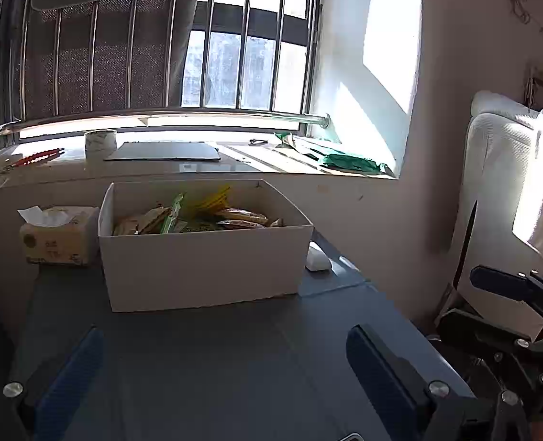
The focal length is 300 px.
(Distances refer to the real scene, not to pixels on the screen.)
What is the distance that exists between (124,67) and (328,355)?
96.6 cm

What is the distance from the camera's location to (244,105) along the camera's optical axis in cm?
99.8

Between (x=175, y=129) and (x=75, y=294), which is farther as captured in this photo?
(x=175, y=129)

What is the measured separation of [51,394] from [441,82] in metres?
1.014

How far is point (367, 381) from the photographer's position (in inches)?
3.64

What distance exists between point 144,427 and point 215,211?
352 millimetres

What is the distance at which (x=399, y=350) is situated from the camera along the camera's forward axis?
36.9 centimetres

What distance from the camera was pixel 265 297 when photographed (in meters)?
0.434

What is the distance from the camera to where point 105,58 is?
0.732 m

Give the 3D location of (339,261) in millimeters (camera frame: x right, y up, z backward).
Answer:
(137, -79, -570)

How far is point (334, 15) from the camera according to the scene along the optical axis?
0.954 meters

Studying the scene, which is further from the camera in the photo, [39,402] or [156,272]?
[156,272]

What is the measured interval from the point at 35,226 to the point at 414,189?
97.6 cm

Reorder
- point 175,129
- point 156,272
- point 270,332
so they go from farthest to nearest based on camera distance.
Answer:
point 175,129
point 270,332
point 156,272

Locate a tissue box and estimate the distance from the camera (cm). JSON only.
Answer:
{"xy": [59, 235], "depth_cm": 38.2}

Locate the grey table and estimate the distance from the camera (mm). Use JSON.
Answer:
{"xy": [214, 388], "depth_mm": 278}

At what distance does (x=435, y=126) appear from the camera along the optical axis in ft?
2.578

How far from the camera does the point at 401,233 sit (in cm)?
92.2

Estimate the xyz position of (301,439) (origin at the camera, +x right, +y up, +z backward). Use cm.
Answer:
(3.9, -21.7, -23.5)
